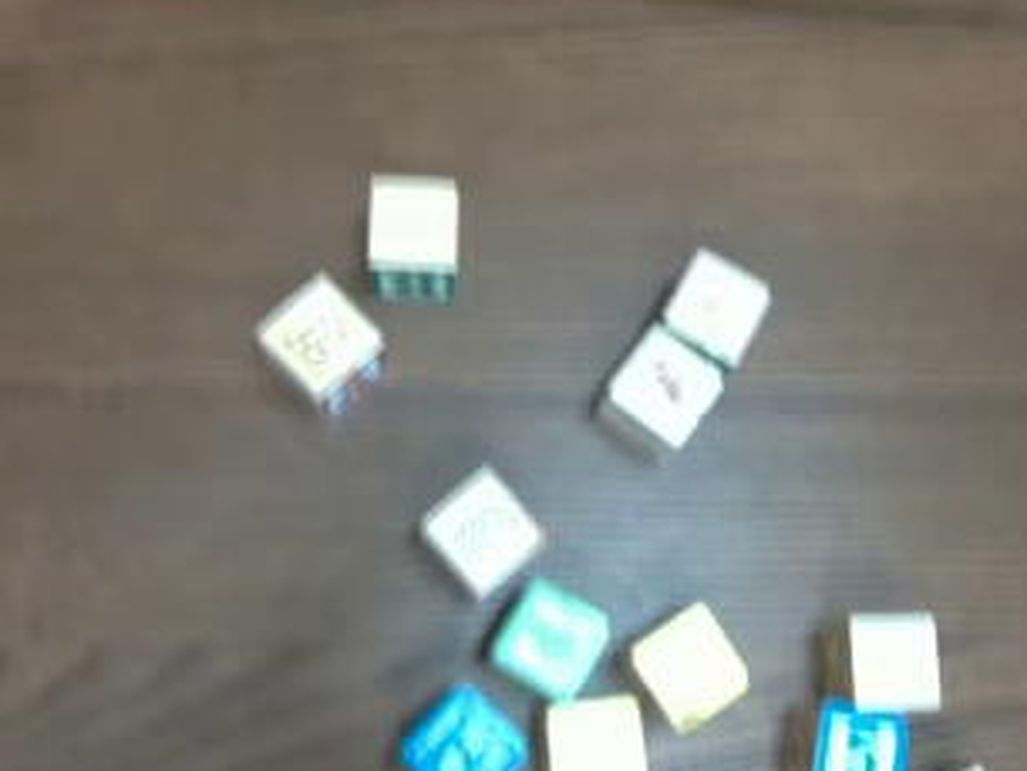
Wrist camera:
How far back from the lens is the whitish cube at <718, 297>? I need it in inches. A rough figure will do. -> approx. 15 inches
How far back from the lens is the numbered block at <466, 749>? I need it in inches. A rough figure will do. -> approx. 13 inches
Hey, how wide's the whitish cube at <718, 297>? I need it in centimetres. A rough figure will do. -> approx. 3 centimetres
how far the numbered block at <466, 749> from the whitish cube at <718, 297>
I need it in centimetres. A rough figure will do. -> approx. 17 centimetres
